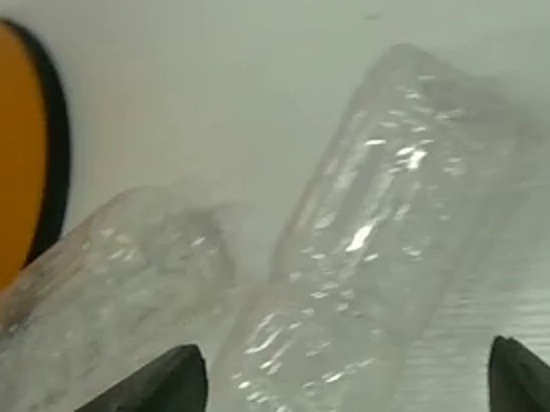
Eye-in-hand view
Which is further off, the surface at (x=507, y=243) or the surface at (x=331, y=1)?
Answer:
The surface at (x=331, y=1).
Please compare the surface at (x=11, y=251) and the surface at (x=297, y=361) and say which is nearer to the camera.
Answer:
The surface at (x=297, y=361).
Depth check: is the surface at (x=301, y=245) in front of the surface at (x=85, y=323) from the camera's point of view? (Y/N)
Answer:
Y.
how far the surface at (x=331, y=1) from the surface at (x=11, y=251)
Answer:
Approximately 21.8 cm.
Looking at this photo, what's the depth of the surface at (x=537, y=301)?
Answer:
Approximately 26.6 cm.
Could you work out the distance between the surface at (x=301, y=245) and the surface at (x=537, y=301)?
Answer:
Approximately 8.5 cm.
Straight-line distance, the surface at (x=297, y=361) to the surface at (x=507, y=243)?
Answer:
Approximately 8.6 cm.
